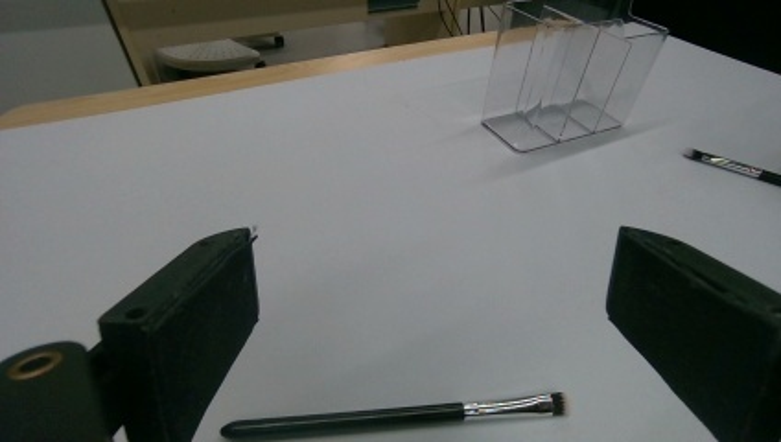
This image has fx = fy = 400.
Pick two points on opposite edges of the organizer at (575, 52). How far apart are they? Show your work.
Real span: about 13.2 cm
Edges: (490, 75), (647, 75)
Span in the image = 647 - 490 = 157 px
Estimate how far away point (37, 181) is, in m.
0.28
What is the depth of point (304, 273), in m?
0.23
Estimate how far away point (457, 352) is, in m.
0.20
